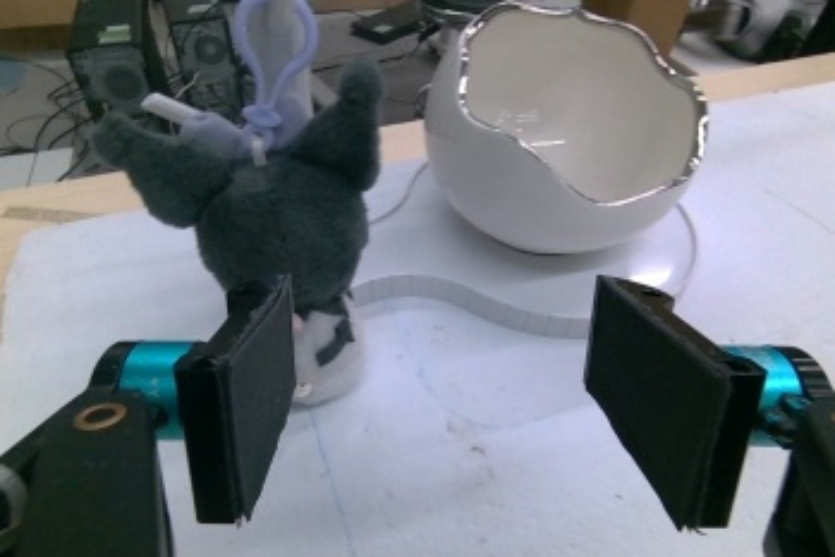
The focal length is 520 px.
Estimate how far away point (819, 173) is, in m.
0.371
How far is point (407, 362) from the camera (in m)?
0.241
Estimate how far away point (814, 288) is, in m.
0.287
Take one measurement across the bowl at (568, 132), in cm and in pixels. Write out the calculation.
Physical size ≈ 12.7 cm
Edges: (434, 75), (688, 186)
Apparent size = √((688 - 434)² + (186 - 75)²) = 277 px
